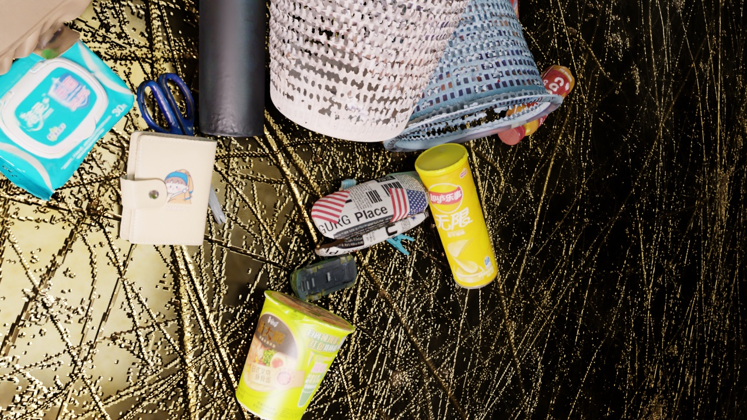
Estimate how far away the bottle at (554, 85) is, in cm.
89.1
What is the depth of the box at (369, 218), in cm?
68.2
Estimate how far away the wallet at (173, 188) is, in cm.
54.1
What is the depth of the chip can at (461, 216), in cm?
76.1
